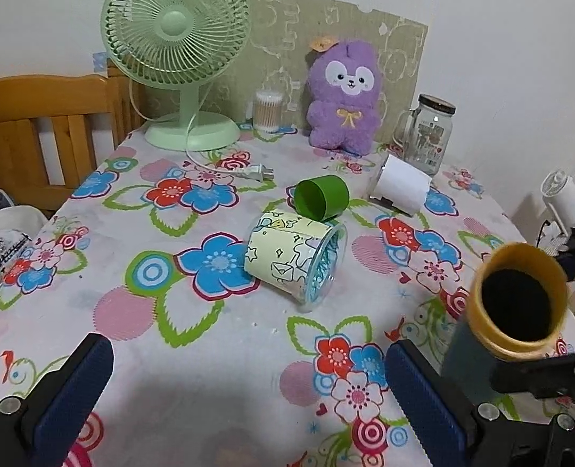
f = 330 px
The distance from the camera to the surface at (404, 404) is 9.5 cm.
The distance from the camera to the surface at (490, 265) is 15.3 cm.
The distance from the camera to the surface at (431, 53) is 57.2 cm.
